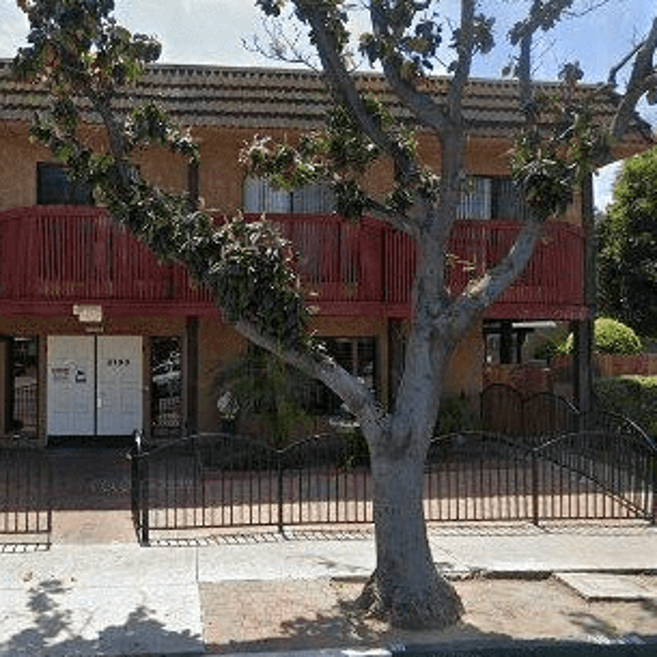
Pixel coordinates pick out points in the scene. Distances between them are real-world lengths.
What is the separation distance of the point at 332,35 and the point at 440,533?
5.63 metres

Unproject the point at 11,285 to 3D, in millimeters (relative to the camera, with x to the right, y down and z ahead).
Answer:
(-5279, -715, 13073)

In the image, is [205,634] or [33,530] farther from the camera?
[33,530]

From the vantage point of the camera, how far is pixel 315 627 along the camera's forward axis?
6.46 meters

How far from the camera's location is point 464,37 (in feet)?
23.3

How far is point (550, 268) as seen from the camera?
49.2 ft

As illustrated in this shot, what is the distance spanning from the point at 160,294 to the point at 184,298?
42 centimetres

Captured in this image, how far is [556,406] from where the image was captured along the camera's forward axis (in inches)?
626

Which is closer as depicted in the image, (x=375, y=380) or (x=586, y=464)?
(x=586, y=464)

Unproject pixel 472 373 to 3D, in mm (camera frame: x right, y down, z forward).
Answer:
(2826, 919, 16760)

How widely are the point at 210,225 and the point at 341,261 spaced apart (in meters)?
7.41

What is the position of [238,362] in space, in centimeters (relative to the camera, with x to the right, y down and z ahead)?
(-151, 57, 1325)

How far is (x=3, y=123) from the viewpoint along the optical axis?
46.2ft

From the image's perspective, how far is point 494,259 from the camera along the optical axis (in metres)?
14.5

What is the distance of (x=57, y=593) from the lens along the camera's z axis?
7013mm

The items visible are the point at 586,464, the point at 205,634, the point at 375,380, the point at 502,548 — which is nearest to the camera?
the point at 205,634

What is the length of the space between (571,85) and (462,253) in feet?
22.3

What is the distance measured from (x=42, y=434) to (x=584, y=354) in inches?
412

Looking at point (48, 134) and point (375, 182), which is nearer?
point (48, 134)

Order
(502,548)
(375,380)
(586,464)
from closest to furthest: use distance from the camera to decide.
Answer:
1. (502,548)
2. (586,464)
3. (375,380)

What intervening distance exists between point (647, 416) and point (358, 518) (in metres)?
8.52

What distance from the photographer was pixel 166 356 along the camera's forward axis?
51.0ft

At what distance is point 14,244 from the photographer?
13067 millimetres
